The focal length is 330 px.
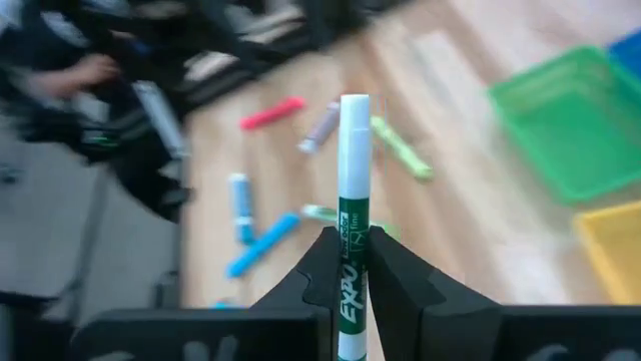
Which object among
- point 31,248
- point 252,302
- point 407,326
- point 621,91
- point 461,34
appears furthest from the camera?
point 31,248

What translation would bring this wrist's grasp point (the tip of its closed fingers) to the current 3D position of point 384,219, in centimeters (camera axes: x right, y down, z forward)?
(6.7, 2.6, 29.3)

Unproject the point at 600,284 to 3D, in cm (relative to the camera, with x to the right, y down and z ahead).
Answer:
(25.2, 9.2, 29.1)

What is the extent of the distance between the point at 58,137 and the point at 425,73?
716 mm

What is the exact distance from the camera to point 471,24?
1.620 feet

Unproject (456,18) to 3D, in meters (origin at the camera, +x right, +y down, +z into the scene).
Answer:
(0.214, -0.261, 0.512)

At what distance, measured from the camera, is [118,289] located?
0.520 meters

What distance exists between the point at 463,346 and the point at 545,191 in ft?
1.219

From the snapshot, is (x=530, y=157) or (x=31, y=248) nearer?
(x=530, y=157)

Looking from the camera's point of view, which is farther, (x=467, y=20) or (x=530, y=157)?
(x=467, y=20)

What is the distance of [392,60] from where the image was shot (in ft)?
1.713

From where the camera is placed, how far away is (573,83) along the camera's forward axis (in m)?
0.366

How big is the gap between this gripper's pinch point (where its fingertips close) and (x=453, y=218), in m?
0.296

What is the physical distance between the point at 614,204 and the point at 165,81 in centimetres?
69.1

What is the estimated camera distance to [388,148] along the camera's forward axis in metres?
0.448

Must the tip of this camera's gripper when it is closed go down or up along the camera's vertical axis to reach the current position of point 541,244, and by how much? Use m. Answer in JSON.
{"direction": "down", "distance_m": 0.043}

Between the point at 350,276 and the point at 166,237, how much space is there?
51.7 centimetres

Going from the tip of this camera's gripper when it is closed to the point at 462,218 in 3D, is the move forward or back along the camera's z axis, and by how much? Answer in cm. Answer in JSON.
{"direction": "forward", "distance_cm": 25.7}

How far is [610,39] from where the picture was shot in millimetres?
395

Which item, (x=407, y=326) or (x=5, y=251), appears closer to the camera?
(x=407, y=326)

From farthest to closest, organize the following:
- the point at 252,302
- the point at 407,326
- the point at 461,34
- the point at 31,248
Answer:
the point at 31,248 → the point at 461,34 → the point at 252,302 → the point at 407,326

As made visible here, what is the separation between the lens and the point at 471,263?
0.341 metres

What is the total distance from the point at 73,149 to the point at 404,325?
0.842 m

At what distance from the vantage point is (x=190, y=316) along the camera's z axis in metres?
0.035

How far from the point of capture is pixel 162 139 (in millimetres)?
682

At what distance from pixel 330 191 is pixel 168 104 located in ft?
1.315

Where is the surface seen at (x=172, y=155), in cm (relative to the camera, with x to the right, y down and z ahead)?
(-29.5, -5.4, 64.2)
